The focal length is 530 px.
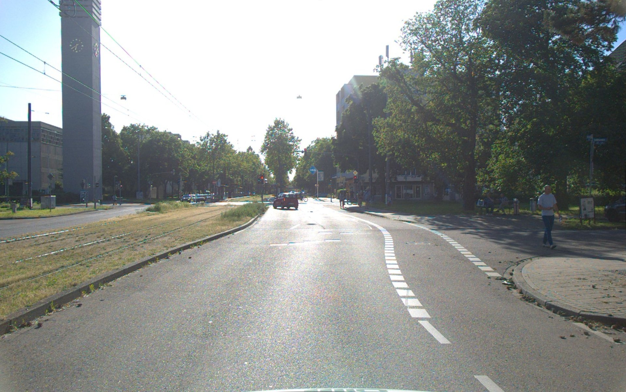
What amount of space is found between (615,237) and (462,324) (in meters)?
13.3

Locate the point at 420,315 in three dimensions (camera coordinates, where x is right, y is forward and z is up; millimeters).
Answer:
(1345, 6903, -1530)

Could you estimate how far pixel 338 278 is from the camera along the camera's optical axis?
9716 millimetres

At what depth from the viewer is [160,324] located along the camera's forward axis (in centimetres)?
634

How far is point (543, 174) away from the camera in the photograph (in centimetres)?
3226

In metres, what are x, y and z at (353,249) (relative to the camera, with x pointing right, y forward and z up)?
(0.99, 14.51, -1.49)

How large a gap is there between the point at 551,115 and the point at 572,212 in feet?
19.3

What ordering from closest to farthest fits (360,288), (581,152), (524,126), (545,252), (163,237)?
(360,288), (545,252), (163,237), (581,152), (524,126)

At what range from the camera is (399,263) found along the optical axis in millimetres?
11811

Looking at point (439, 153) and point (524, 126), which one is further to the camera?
point (524, 126)

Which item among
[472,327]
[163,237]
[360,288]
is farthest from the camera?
[163,237]

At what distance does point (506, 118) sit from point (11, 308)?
115 feet

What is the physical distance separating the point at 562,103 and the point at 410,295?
28.5m

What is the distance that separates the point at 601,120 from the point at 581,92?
4.64 meters

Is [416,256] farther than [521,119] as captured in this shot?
No

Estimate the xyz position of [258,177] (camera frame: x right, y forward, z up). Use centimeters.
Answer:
(-656, 5794, 164)

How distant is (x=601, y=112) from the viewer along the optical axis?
98.3ft

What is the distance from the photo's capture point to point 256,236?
18683mm

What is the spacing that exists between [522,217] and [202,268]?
2161 centimetres

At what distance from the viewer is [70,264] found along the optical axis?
10.5m

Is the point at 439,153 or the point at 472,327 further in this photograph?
the point at 439,153

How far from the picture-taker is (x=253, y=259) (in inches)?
485

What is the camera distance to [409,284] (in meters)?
9.13
